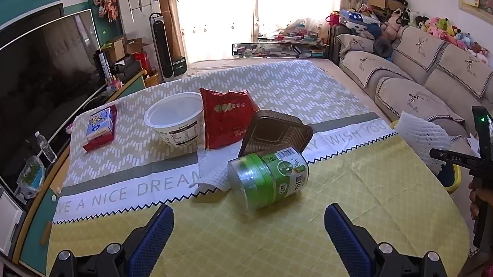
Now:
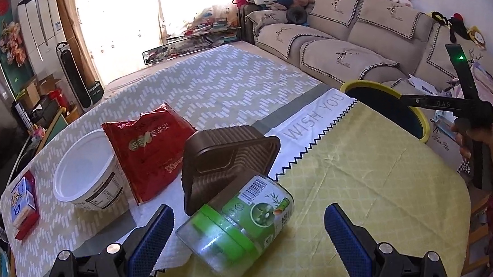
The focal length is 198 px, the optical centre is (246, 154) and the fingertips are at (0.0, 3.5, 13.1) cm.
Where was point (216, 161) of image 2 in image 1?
[269, 134]
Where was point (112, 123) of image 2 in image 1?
[207, 90]
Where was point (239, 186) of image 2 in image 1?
[278, 149]
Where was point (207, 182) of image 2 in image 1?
[259, 148]
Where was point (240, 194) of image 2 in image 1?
[276, 153]
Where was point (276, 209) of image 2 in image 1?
[294, 168]
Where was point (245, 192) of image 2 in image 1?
[280, 153]
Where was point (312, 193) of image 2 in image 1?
[328, 182]
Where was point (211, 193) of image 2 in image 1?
[258, 151]
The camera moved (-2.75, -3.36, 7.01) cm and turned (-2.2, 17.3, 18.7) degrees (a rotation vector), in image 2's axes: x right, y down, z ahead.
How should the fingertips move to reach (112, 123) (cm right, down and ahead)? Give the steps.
Same point in image 1: (207, 90)
Lens distortion: too large to triangulate
Depth ≈ 14.5 cm
Right of the camera ≈ -11.9 cm
Down from the camera ≈ -2.8 cm
From the fingertips = (right, down, depth) - fingertips = (-11.9, -2.8, 14.5) - (0.0, 3.5, 13.1) = (-11.9, -6.3, 1.4) cm
Between the fingers? no
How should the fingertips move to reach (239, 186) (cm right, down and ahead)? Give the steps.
Same point in image 1: (278, 149)
Lens distortion: small
Without the rotation = (278, 149) rotated by (2.2, -17.3, -18.7) degrees = (214, 141)
Shift in y = 141 - 186 = -45 px
Pixels from centre = 141 - 154 = -13 px
Depth = (focal length × move down - pixels from centre × move ahead) / shift = (198 × (-3.36) - (-13) × 7.01) / (-45) = (-665.28 - (-91.13)) / (-45) = -574.15 / (-45) = 12.8 cm
Right of the camera = (x - centre x) × depth / focal length = (239 - 246) × 12.8 / 198 = -0.5 cm
Down from the camera = (y - centre y) × depth / focal length = (186 - 154) × 12.8 / 198 = 2.1 cm
From the fingertips = (right, down, depth) - fingertips = (-0.5, 2.1, 12.8) - (0.0, 3.5, 13.1) = (-0.5, -1.4, -0.3) cm
Between the fingers? maybe
